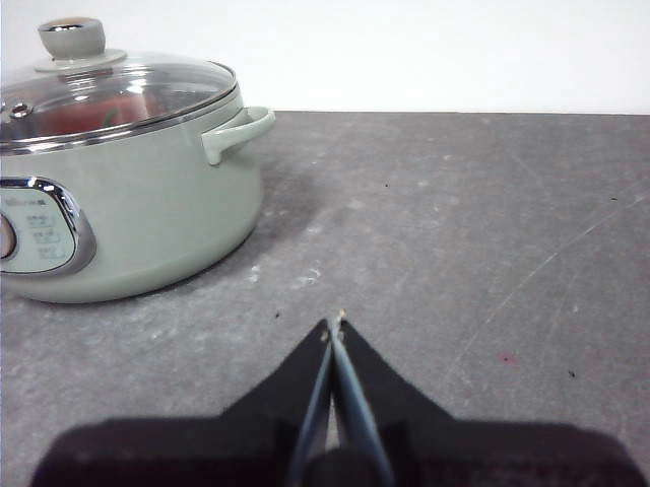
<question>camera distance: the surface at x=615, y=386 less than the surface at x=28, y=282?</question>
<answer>Yes.</answer>
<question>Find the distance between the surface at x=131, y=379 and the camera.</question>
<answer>About 29.6 cm.</answer>
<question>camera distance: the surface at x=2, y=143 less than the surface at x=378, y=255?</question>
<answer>Yes.</answer>
